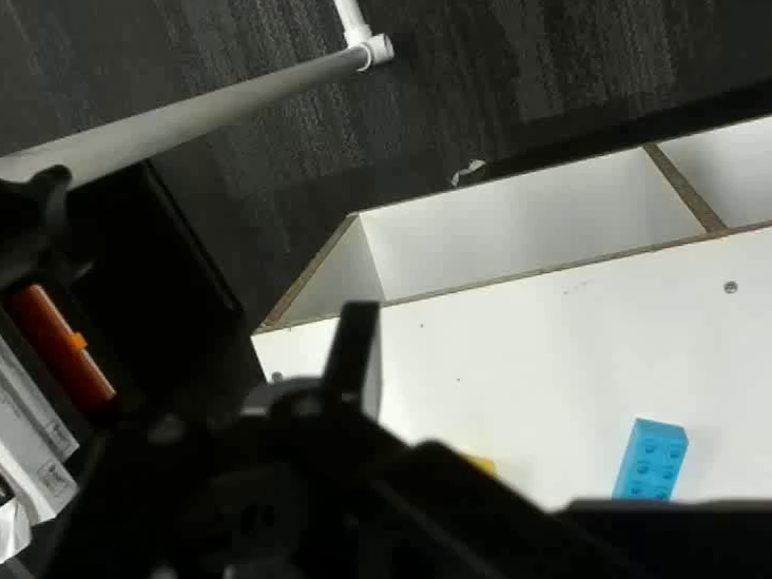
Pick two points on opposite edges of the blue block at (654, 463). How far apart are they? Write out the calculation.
Actual span ≈ 3.7 cm
Opposite edges: (623, 455), (681, 471)
Apparent span = √((681 − 623)² + (471 − 455)²) = 60 px
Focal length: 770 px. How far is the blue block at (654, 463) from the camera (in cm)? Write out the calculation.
Depth = focal length × actual span ÷ apparent span = 770 × 3.7 ÷ 60 = 47.5 cm
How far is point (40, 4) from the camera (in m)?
1.25
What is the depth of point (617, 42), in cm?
117.9
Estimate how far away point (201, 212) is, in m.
1.34
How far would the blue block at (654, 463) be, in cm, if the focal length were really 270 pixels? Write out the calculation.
Depth = focal length × actual span ÷ apparent span = 270 × 3.7 ÷ 60 = 16.6 cm
